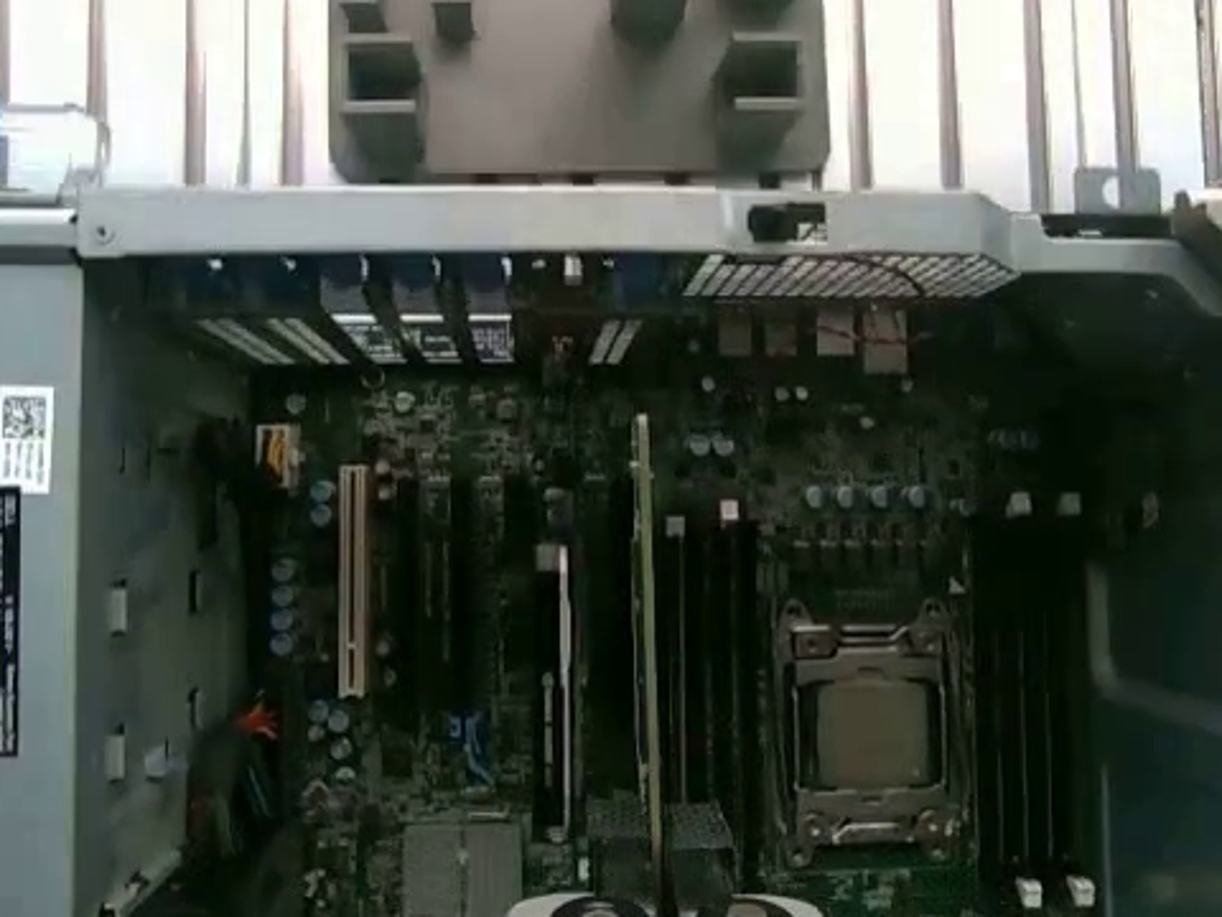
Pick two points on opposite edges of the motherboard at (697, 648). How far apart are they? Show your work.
Actual size ≈ 29.6 cm
Edge pixels: (292, 664), (1047, 636)
Size in the image = sqrt((1047 - 292)^2 + (664 - 636)^2) = 756 px
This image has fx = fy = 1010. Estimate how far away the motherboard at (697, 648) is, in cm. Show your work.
Depth = focal length * actual size / size in the image = 1010 * 29.6 / 756 = 39.5 cm
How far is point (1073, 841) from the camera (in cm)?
39.4
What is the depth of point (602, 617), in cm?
39.2
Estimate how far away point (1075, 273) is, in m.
0.27
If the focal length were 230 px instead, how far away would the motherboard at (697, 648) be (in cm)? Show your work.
Depth = focal length * actual size / size in the image = 230 * 29.6 / 756 = 9.0 cm
